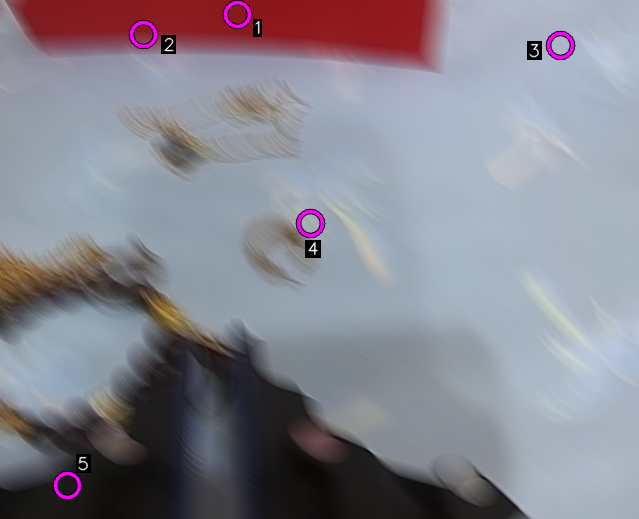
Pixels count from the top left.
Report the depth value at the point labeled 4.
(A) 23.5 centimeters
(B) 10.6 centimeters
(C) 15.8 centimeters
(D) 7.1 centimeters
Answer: (C)
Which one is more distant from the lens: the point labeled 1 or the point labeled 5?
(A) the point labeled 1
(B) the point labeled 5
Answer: (A)
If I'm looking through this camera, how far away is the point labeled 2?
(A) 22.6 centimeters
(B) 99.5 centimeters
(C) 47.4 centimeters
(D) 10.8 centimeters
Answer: (A)
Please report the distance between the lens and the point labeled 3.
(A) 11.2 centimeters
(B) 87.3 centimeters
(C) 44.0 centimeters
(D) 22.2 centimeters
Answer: (D)
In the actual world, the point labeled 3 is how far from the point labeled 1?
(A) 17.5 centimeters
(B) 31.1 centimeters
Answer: (A)
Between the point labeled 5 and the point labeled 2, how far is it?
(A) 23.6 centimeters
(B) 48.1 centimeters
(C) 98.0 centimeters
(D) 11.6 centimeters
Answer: (A)
